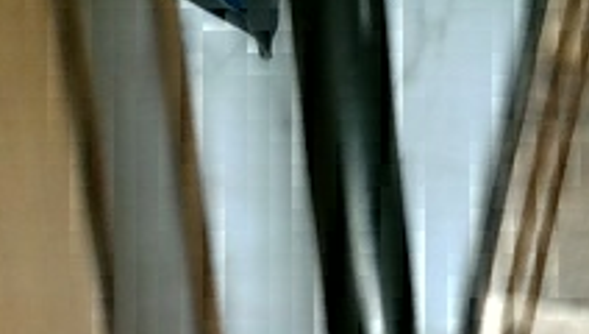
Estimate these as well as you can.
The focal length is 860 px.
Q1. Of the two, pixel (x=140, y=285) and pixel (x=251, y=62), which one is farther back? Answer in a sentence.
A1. Ranking pixel (x=140, y=285) and pixel (x=251, y=62) by depth, the farther comes out as pixel (x=251, y=62).

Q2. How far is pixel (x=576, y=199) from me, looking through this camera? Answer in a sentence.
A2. Pixel (x=576, y=199) lies at roughly 246mm from the camera.

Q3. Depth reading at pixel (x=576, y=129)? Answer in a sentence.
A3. Pixel (x=576, y=129) sits 245mm from the camera.

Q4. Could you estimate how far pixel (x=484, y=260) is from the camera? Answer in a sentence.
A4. Measured from the camera, pixel (x=484, y=260) is 260mm away.

